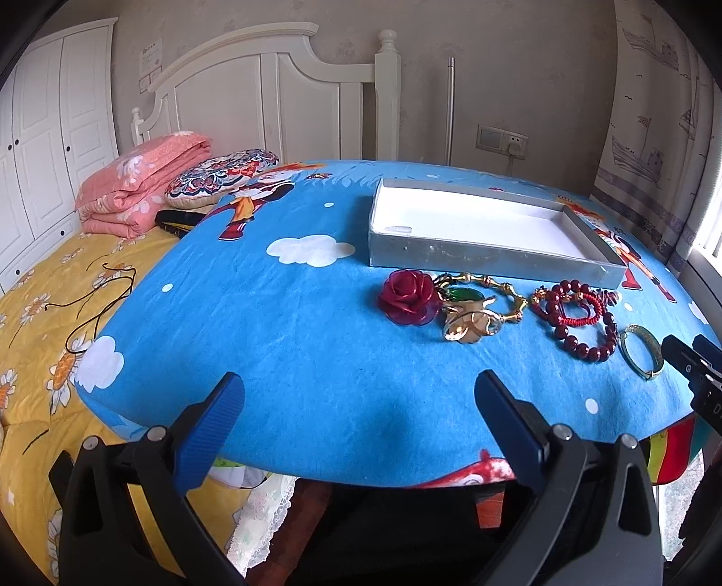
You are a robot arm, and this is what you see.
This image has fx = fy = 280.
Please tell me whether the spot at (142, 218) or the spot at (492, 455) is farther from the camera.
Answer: spot at (142, 218)
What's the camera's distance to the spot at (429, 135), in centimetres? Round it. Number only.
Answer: 80
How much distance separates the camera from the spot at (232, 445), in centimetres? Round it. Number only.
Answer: 12
